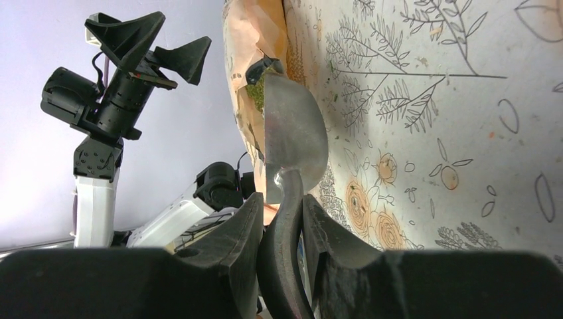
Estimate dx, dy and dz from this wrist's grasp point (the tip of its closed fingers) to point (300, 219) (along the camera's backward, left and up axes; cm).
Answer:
(2.5, -0.8, -0.6)

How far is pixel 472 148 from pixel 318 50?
0.171m

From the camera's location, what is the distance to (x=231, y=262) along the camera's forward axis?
0.207 ft

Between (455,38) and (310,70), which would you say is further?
(310,70)

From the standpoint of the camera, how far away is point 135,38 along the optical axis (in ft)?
1.202

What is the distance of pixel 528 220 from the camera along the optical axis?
0.082 metres

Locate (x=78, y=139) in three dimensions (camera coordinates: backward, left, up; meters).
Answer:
(-0.772, 0.559, 0.062)

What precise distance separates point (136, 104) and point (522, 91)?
0.475 meters

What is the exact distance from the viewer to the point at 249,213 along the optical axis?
0.110m

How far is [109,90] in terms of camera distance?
0.426 m

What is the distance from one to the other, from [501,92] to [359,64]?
0.318 ft

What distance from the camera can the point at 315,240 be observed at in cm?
8.7

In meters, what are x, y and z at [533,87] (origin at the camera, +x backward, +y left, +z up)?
(-0.076, -0.067, 0.020)

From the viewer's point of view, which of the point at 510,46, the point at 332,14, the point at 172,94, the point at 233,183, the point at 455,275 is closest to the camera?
the point at 455,275

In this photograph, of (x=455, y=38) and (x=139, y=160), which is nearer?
(x=455, y=38)

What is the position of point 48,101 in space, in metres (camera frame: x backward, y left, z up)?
(-0.411, 0.342, 0.089)

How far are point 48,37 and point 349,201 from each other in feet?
2.688

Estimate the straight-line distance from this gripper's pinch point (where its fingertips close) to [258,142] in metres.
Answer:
0.130

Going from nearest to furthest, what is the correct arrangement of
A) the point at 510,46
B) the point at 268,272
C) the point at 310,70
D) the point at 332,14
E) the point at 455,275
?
1. the point at 455,275
2. the point at 510,46
3. the point at 268,272
4. the point at 332,14
5. the point at 310,70

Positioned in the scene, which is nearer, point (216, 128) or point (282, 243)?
point (282, 243)

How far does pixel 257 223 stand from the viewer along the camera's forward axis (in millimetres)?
111

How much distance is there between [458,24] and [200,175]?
52.8 cm

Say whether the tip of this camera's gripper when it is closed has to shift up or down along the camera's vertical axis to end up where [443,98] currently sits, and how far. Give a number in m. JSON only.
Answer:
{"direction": "up", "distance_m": 0.043}

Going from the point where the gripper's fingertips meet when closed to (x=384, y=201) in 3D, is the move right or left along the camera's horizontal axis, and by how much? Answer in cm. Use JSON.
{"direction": "right", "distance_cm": 5.8}

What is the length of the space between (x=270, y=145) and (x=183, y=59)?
0.369 meters

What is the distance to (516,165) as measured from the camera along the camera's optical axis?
0.084m

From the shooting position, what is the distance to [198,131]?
82.1 cm
